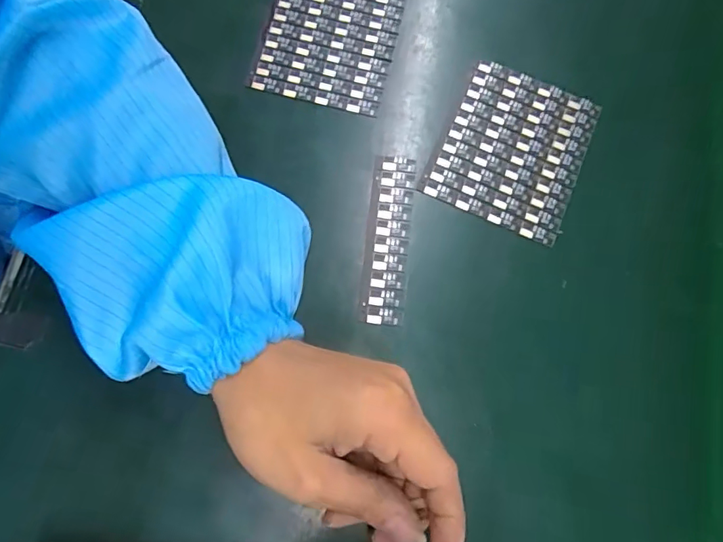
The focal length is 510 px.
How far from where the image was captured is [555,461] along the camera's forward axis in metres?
0.275

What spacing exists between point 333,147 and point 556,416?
0.641 ft

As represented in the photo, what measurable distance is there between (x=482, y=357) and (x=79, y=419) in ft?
0.706

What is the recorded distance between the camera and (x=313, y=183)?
0.964 ft

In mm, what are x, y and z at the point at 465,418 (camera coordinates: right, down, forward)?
(55, 78, 274)

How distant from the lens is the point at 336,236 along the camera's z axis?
288mm

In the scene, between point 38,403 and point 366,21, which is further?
point 366,21

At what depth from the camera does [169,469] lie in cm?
25.9

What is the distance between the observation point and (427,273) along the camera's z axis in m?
0.286

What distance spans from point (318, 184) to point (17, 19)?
0.525 ft

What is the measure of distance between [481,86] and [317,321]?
17.4 centimetres

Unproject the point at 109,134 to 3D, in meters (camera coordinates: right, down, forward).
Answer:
(-0.114, -0.062, 0.223)

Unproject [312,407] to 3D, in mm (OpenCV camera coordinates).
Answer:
(-20, 55, 207)

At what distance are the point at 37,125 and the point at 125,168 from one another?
0.046 metres

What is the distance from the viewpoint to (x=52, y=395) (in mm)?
263

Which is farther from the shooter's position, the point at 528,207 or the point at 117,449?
the point at 528,207

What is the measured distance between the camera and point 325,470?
20.8 centimetres

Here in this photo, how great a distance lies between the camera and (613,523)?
0.890 feet

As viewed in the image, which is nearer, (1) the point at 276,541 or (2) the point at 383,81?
(1) the point at 276,541

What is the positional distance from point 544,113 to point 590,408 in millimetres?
172

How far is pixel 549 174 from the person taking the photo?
0.302 meters
